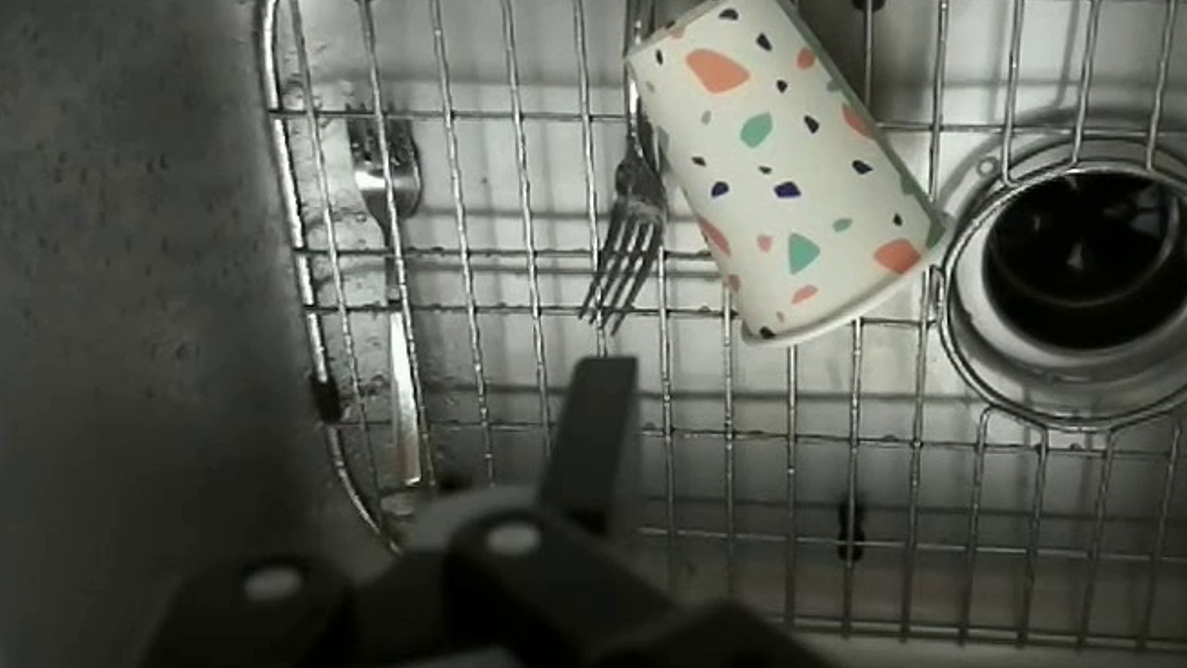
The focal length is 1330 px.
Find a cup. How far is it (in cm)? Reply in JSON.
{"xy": [786, 166], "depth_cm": 43.6}
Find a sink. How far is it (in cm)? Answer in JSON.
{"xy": [89, 202], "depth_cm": 44.2}
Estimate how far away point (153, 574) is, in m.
0.49
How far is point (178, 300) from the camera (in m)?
0.50
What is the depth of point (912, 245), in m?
0.45
